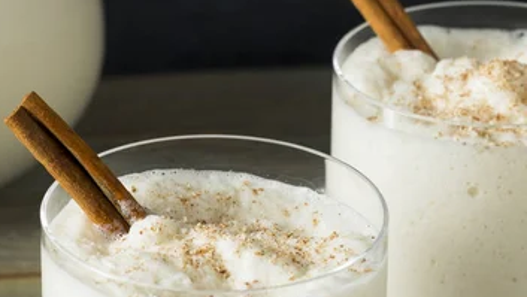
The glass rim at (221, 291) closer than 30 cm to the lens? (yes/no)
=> no
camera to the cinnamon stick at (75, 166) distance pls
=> 58.1 cm
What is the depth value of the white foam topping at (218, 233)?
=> 56.6 cm
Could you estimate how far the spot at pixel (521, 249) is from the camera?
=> 64.1 cm
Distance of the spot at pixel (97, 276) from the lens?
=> 55.1 cm
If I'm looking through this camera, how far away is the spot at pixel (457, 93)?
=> 65.1 cm
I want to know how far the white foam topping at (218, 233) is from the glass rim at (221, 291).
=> 2.9 cm
